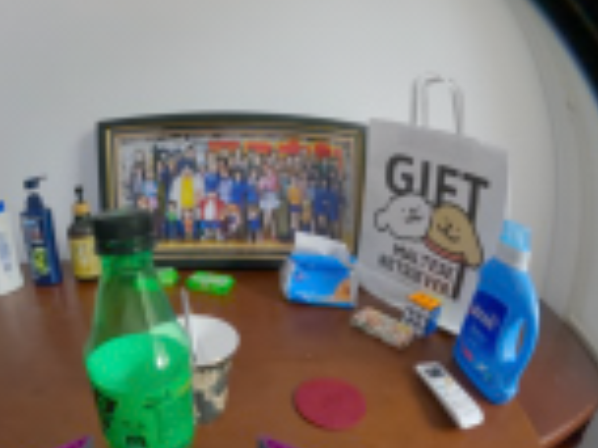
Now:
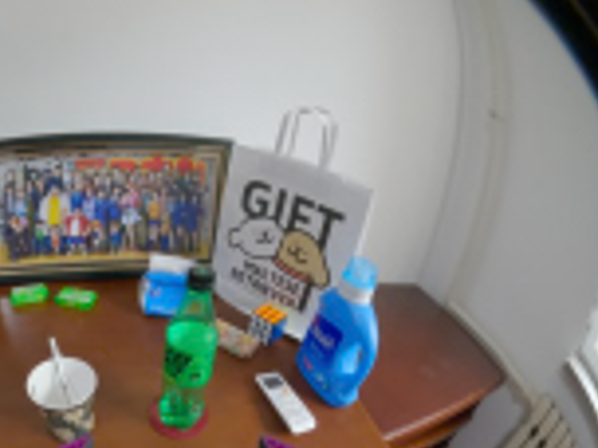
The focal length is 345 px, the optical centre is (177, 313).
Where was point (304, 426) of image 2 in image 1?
[473, 419]
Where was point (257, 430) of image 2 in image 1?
[422, 424]
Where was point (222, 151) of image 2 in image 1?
[357, 136]
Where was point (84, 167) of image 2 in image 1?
[218, 148]
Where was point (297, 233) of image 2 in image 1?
[445, 207]
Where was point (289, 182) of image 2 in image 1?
[430, 153]
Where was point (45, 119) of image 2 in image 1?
[173, 101]
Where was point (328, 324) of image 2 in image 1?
[489, 298]
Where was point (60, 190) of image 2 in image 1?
[193, 171]
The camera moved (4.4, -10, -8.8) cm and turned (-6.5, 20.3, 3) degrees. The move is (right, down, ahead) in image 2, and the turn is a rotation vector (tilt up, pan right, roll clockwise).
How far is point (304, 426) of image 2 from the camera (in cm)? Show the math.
Same point in image 1: (473, 419)
Lens distortion: too large to triangulate
Depth by eye ≈ 48.3 cm
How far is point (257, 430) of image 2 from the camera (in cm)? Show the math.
Same point in image 1: (422, 424)
Lens distortion: too large to triangulate
Depth by eye ≈ 50.2 cm
